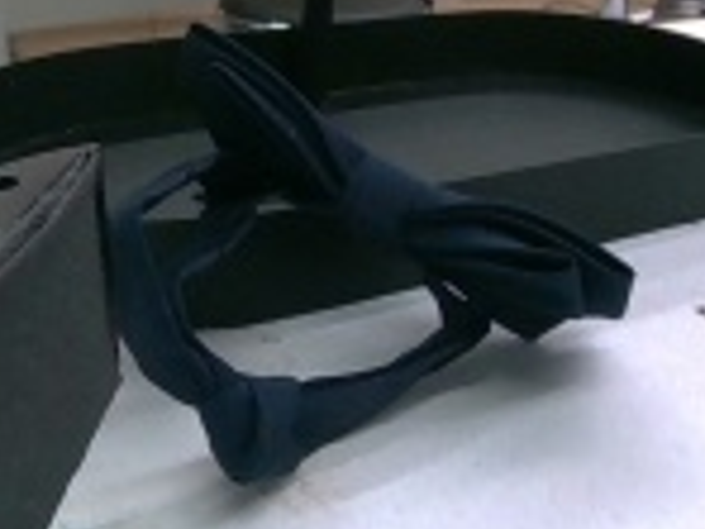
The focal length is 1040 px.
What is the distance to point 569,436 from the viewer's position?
227 mm

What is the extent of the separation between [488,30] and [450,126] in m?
0.068

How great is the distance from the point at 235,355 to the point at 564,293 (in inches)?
3.19

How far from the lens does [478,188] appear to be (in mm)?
276

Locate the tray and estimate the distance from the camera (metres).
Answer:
(526, 126), 0.398 metres

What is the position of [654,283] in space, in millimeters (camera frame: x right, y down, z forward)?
(85, 5, 290)

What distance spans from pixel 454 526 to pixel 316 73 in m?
0.243

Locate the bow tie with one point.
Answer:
(335, 283)

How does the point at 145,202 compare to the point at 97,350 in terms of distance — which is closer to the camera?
the point at 97,350

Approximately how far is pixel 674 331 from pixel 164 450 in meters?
0.132

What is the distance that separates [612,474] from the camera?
0.707 ft

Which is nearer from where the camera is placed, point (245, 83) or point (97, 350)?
point (97, 350)

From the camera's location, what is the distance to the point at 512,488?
8.30 inches

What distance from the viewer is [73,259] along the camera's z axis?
0.307 feet

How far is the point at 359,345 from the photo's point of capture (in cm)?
25.8

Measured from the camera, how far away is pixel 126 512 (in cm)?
20.4

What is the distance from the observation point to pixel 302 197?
0.800 feet

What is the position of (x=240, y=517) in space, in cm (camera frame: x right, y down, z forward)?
(-2.1, 4.7, 20.2)

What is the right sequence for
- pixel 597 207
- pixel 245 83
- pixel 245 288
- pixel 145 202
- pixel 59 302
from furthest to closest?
pixel 597 207, pixel 245 288, pixel 245 83, pixel 145 202, pixel 59 302
